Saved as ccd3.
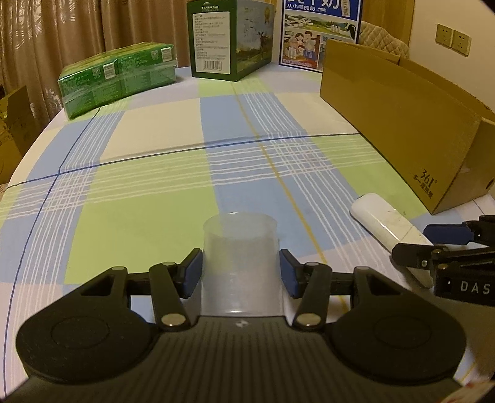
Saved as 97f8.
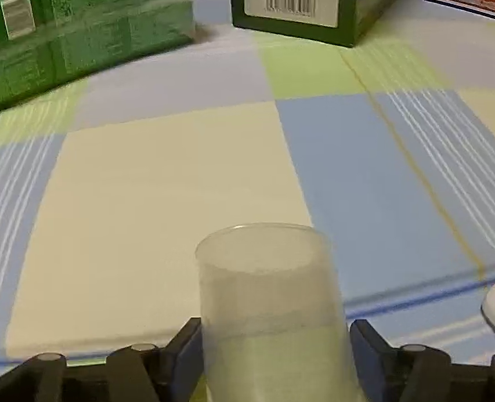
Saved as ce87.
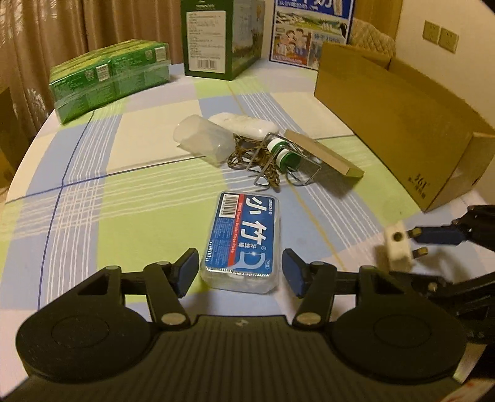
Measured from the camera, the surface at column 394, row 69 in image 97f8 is 33 cm away.
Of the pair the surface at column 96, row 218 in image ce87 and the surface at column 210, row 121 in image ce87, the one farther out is the surface at column 210, row 121 in image ce87.
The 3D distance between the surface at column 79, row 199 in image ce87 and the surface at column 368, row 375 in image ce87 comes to 30 cm.
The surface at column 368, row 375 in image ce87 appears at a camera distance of 4 cm.
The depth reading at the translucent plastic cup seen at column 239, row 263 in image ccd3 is 13 cm.
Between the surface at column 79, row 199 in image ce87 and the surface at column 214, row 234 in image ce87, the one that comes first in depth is the surface at column 214, row 234 in image ce87.
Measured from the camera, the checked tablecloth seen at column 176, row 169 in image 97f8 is 24 cm away.
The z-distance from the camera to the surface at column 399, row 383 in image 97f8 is 9 cm.
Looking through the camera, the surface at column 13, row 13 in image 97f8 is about 27 cm away.
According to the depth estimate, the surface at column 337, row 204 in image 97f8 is 22 cm from the camera.
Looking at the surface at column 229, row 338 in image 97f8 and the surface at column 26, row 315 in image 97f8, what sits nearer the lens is the surface at column 229, row 338 in image 97f8.
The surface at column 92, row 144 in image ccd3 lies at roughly 30 cm from the camera.
